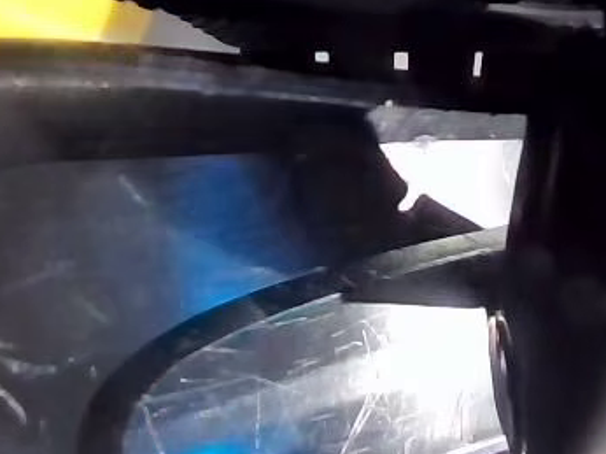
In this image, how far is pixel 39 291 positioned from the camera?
92 millimetres

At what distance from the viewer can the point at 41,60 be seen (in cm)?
6.9

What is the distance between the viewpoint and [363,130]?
0.083 meters

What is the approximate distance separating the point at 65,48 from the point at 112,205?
0.94 inches

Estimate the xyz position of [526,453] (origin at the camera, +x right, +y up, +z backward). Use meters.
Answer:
(0.035, -0.035, -0.080)

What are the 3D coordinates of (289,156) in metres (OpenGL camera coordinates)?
(-0.002, 0.011, -0.084)

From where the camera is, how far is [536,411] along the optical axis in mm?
75

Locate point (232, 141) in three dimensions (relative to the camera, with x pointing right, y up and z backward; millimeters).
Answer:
(-10, 13, -80)

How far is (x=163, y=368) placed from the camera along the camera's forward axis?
114mm

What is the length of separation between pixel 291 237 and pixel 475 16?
4.9cm

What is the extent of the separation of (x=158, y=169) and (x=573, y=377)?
2.57 inches

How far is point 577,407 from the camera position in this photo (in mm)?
67

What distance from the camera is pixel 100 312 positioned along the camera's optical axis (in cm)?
9.7

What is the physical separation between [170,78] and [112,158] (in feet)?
0.049

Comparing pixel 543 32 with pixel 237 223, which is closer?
pixel 543 32

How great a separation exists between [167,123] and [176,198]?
0.045ft

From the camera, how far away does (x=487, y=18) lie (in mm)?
63

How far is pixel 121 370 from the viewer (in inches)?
4.19

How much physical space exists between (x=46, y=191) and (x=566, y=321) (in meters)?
0.073
